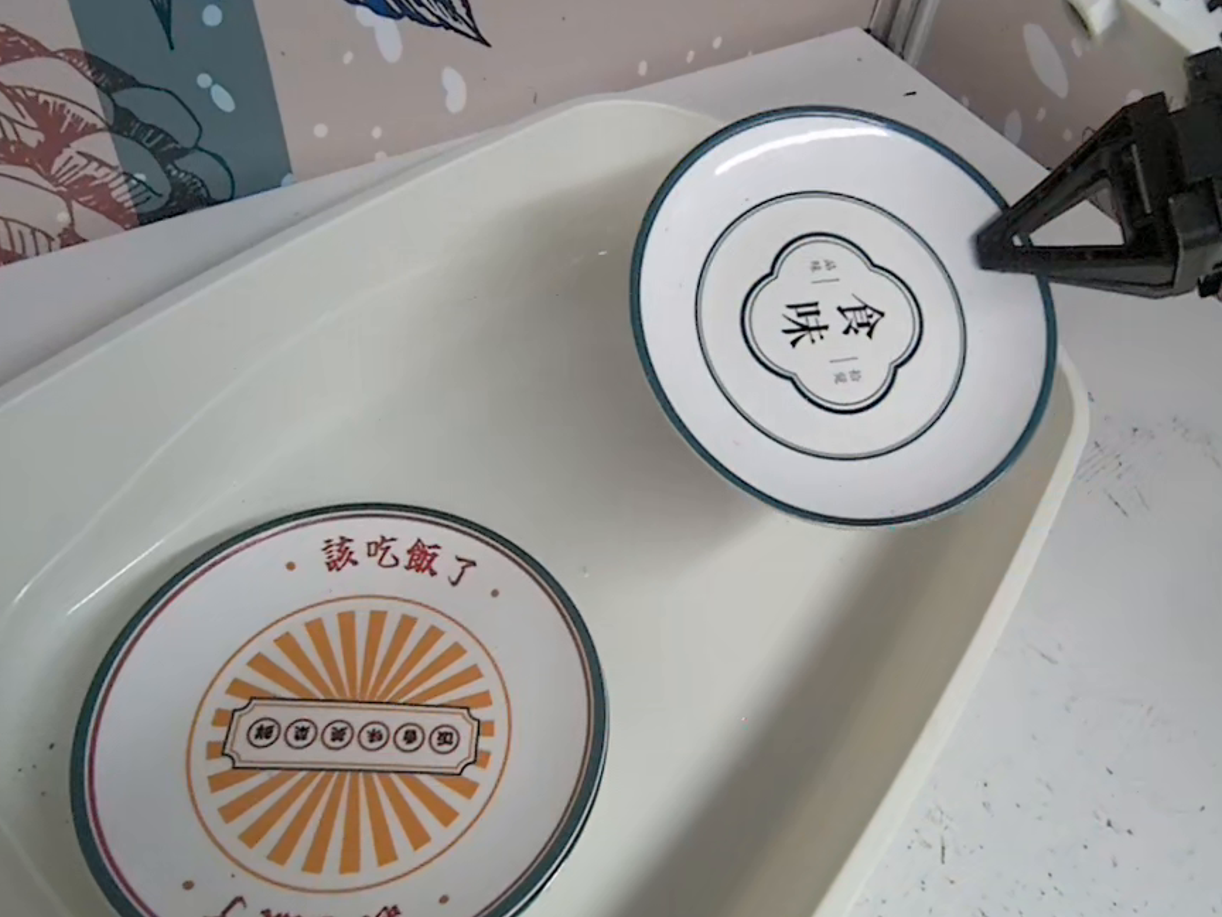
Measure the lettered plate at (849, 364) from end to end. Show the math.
Physical size ~ 17.4 cm
Edges: (739, 124), (939, 511)
Size in the image = sqrt((939 - 739)**2 + (511 - 124)**2) = 436 px
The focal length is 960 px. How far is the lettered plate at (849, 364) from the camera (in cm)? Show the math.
Distance from the camera = focal length * physical size / size in the image = 960 * 17.4 / 436 = 38.3 cm
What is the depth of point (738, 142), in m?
0.404
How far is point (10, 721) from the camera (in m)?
0.335
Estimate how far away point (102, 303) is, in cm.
47.6
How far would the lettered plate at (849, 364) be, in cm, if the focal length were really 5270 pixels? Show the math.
Distance from the camera = focal length * physical size / size in the image = 5270 * 17.4 / 436 = 210.3 cm
